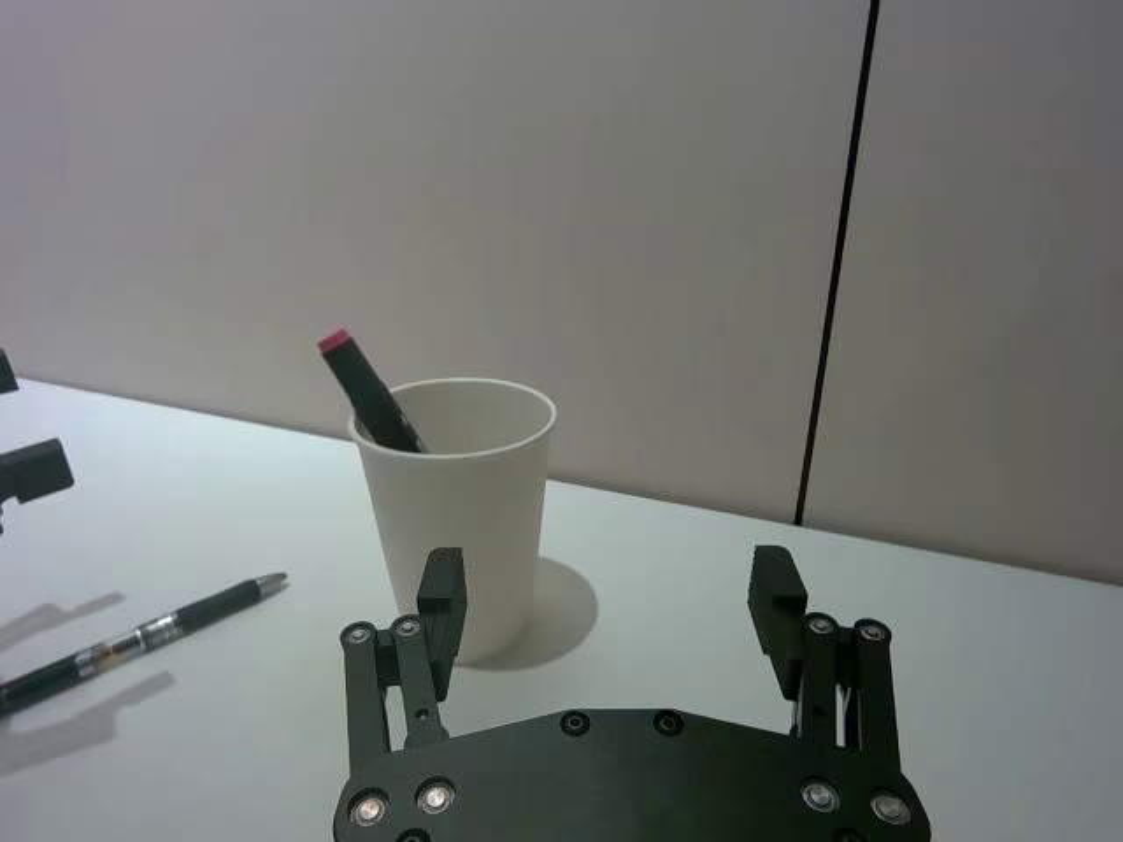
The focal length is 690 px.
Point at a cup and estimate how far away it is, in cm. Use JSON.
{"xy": [469, 495], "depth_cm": 27.0}
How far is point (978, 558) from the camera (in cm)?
40.4
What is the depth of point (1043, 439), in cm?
36.6
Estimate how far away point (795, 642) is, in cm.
15.4
